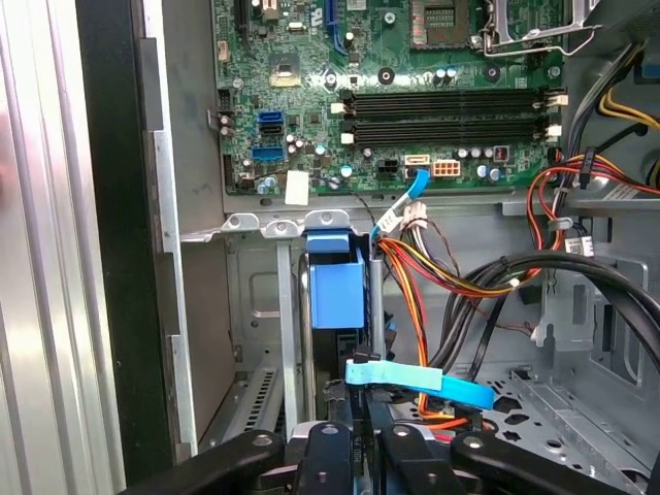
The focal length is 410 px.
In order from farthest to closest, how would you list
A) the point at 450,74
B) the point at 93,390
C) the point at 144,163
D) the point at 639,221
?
the point at 93,390 > the point at 450,74 > the point at 639,221 > the point at 144,163

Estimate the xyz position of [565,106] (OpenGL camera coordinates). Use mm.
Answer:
(178, 110, -305)

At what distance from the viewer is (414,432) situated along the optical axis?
11.1 cm

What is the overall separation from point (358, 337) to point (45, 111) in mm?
313

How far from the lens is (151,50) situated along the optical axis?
0.484 ft

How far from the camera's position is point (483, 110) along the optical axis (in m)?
0.296

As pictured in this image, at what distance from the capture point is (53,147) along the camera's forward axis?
0.322 metres

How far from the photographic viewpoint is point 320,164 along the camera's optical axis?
304mm

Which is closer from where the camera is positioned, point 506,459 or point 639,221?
point 506,459

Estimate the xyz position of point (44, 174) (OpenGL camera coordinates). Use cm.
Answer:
(-23.0, 6.3, -32.5)

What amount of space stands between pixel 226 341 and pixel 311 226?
6.89 inches

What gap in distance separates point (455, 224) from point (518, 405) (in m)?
0.141

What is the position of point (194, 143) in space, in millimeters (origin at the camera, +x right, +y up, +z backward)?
(-80, 64, -239)

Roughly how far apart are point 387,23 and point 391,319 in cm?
22.4

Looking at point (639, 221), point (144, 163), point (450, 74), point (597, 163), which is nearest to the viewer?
point (144, 163)

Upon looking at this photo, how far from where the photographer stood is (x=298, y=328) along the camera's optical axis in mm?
180

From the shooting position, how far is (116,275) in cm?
15.2

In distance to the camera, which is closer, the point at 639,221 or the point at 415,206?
the point at 639,221

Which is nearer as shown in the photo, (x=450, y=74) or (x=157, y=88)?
(x=157, y=88)

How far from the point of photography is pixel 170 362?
16.1 centimetres

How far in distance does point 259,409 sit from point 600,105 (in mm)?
306

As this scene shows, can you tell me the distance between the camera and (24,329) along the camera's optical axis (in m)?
0.338

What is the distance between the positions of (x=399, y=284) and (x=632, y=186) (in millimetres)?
166
